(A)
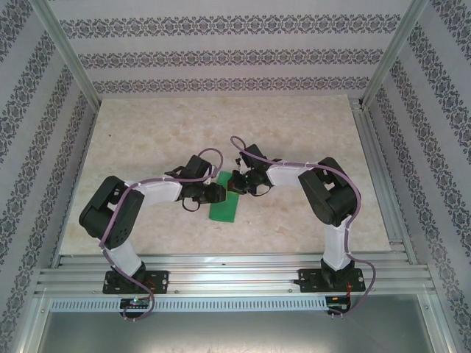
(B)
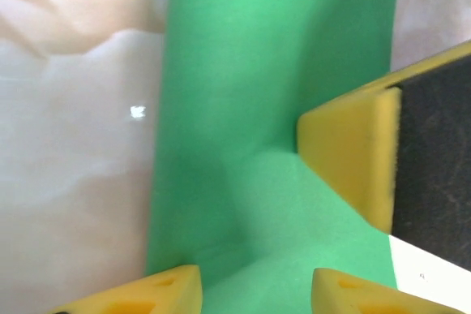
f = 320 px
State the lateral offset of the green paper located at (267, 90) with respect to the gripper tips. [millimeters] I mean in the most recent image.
Right by 3 millimetres.

